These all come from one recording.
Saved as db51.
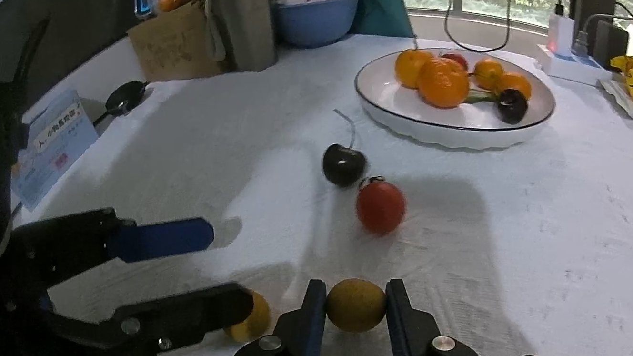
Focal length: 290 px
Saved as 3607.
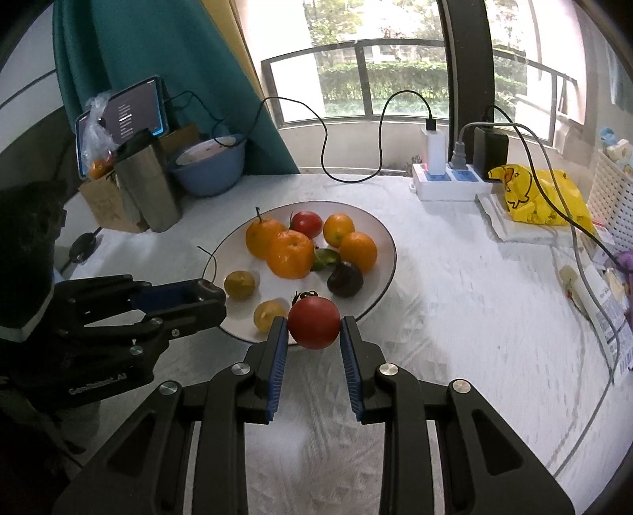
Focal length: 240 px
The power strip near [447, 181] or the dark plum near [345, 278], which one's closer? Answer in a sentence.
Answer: Depth-wise, of the dark plum near [345, 278] and the power strip near [447, 181], the nearer is the dark plum.
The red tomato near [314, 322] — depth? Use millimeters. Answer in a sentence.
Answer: The photo places the red tomato near [314, 322] at a depth of 114 millimetres.
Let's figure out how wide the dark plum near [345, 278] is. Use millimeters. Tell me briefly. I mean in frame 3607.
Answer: The dark plum near [345, 278] is roughly 26 millimetres across.
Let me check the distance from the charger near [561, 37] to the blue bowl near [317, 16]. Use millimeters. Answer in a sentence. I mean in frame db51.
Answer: As the crow flies, the charger near [561, 37] to the blue bowl near [317, 16] is 346 millimetres.
